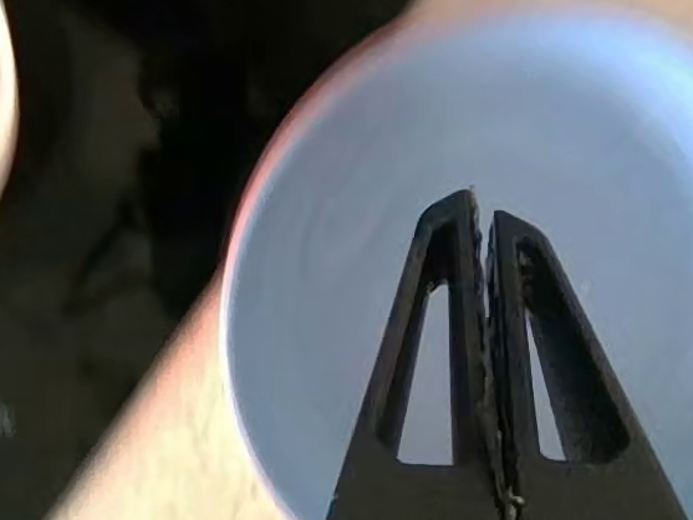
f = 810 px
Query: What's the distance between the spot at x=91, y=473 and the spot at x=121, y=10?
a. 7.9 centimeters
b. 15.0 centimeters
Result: b. 15.0 centimeters
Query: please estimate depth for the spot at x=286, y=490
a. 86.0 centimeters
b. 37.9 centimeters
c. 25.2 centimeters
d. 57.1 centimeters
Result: c. 25.2 centimeters
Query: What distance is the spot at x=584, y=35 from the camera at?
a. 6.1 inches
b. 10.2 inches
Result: b. 10.2 inches
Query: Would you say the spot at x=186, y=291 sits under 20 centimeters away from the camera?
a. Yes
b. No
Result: b. No
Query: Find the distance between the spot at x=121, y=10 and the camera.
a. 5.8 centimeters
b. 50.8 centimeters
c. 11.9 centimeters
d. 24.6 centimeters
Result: d. 24.6 centimeters
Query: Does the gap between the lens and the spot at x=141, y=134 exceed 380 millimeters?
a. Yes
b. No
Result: b. No
